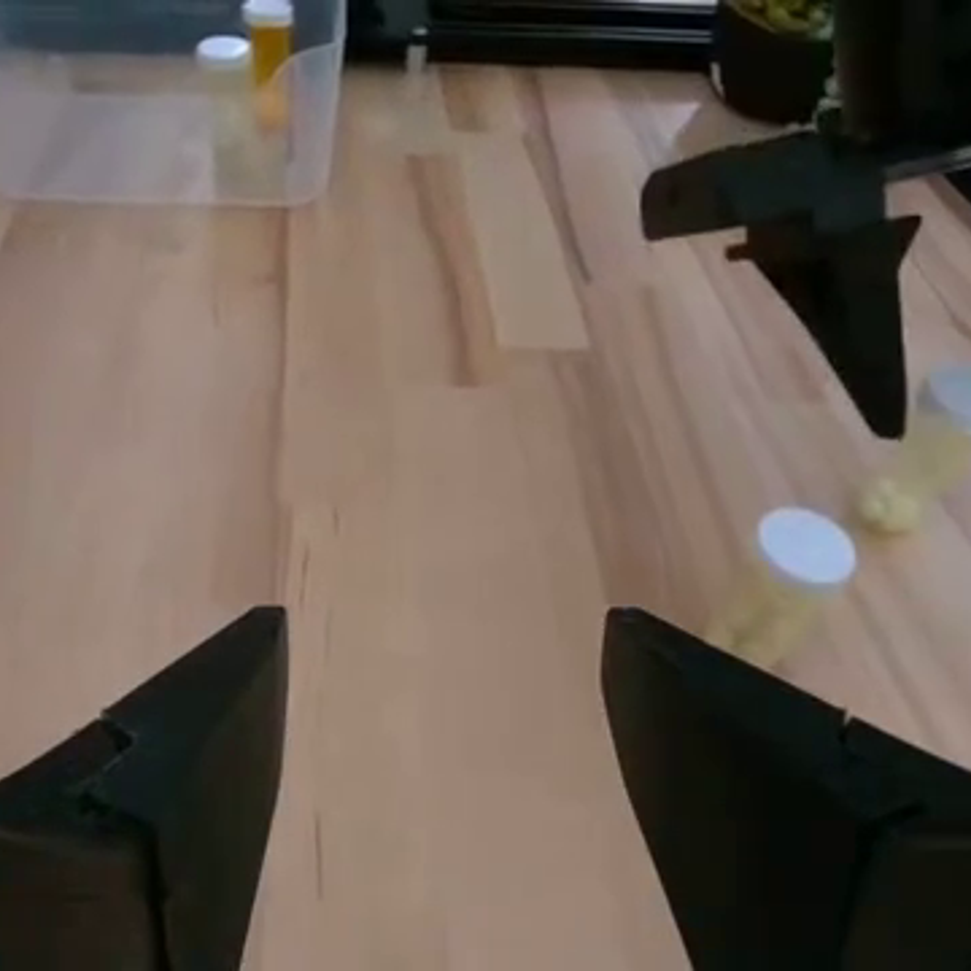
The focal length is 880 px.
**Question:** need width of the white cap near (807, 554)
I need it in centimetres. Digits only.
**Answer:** 2.7

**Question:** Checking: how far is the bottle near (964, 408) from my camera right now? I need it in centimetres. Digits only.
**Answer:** 28.0

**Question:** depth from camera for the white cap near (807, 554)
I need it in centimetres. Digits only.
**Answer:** 23.4

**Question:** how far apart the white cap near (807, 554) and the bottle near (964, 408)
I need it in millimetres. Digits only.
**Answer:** 98

